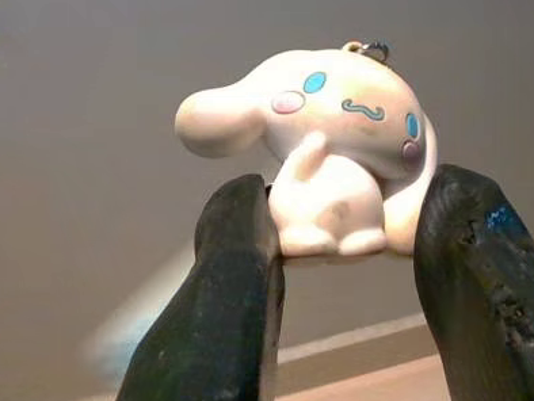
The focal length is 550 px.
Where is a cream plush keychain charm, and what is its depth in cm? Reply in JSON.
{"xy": [335, 114], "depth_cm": 9.4}
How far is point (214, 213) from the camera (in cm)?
8.6
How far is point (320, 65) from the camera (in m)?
0.097
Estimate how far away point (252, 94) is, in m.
0.099
